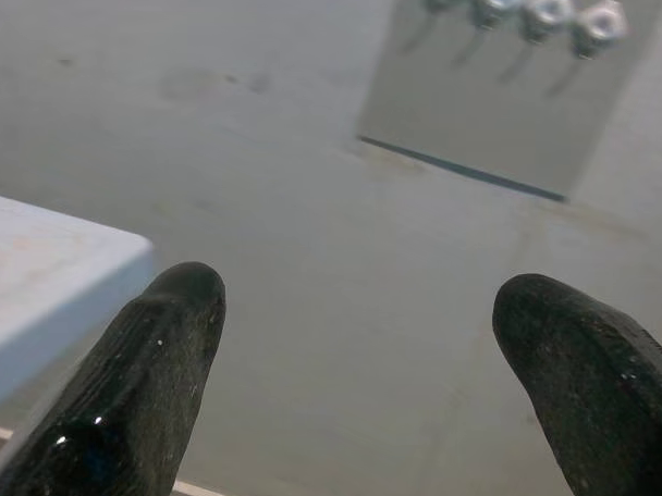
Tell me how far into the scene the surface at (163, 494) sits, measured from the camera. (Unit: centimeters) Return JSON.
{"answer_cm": 7.3}
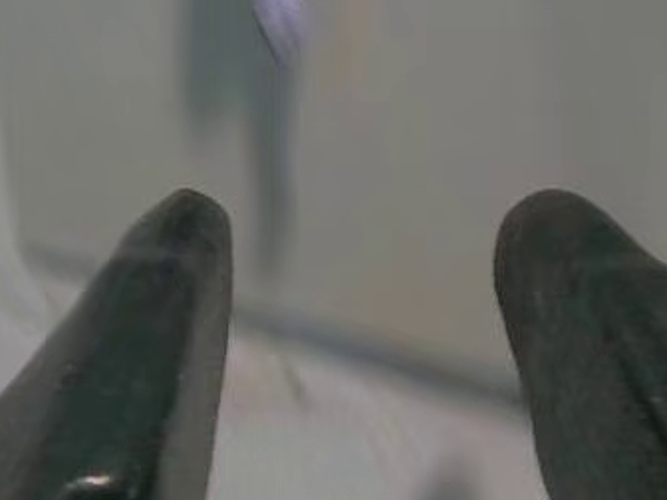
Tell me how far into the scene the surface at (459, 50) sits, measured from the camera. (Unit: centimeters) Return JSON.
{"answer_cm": 12.3}
